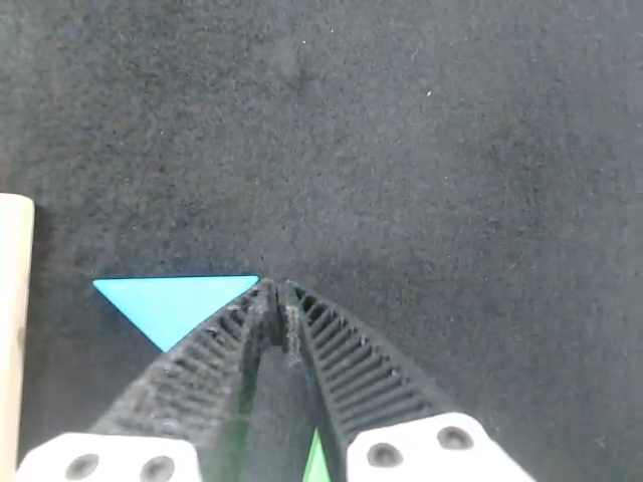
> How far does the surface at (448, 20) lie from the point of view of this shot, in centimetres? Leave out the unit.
17.0
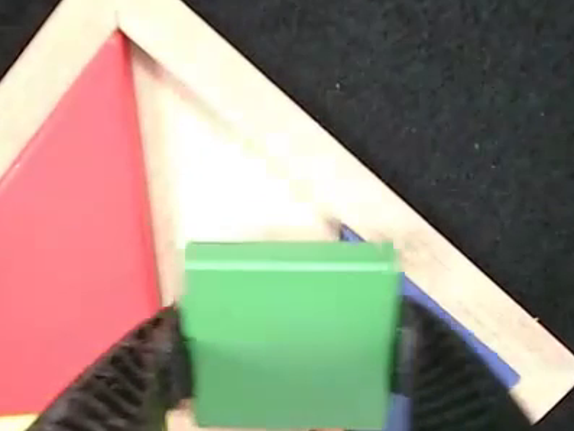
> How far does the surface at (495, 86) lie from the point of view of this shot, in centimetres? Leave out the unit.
13.2
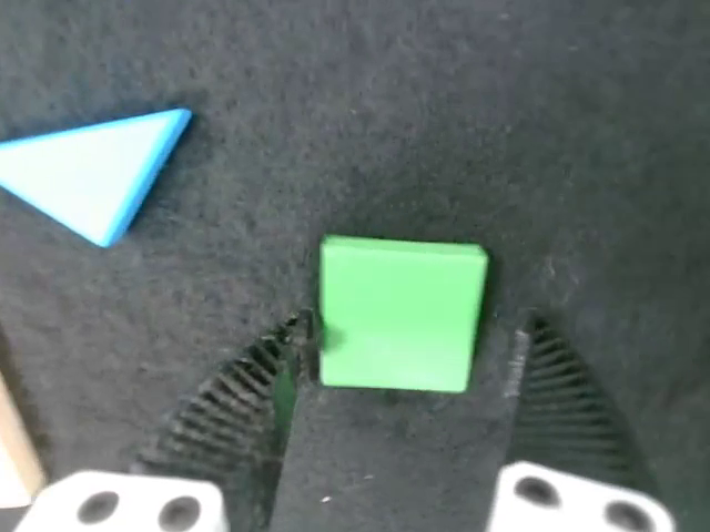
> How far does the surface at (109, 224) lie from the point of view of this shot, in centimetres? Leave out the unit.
11.1
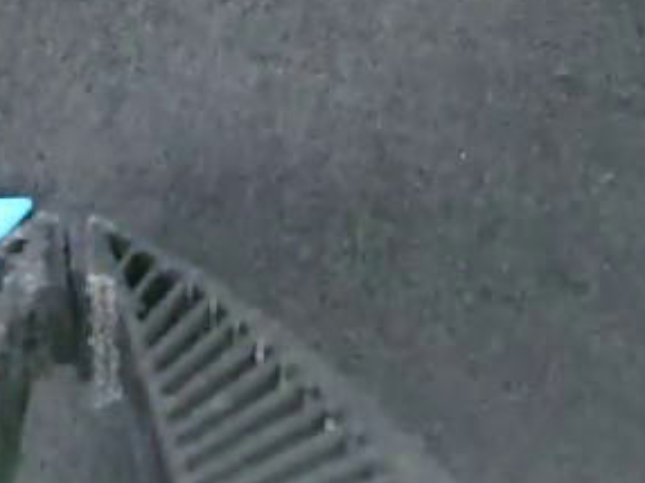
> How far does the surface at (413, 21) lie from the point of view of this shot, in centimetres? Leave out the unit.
16.2
